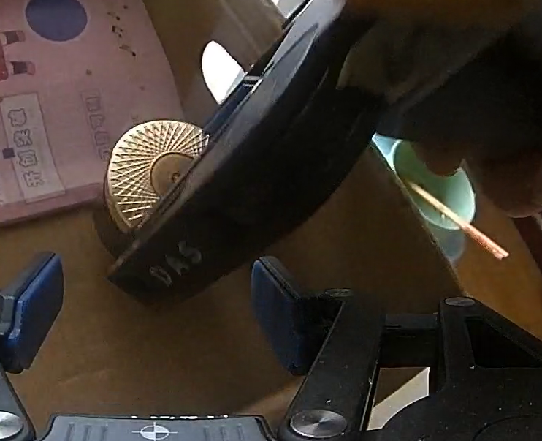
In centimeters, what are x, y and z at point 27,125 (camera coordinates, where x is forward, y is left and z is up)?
(24.4, 11.7, 4.5)

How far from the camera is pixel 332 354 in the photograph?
0.09 meters

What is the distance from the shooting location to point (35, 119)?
0.25 m

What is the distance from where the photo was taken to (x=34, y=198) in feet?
0.78

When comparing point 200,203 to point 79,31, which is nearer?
point 200,203

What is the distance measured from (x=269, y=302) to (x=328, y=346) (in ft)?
0.14

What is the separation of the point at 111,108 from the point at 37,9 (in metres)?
0.07

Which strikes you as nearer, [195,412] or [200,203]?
[200,203]

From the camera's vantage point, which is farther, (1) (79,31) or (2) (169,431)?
(1) (79,31)

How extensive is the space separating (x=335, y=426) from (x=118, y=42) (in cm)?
25.7

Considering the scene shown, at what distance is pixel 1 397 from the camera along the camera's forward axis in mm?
67

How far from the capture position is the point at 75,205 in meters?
0.25

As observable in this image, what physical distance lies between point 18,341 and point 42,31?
0.21 meters

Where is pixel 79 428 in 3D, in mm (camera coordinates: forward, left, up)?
(63, 23, -27)

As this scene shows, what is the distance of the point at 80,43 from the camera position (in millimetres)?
266

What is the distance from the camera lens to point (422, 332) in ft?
0.34

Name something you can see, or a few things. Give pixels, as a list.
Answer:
- mint green cup (445, 198)

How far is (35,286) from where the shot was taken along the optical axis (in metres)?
0.12
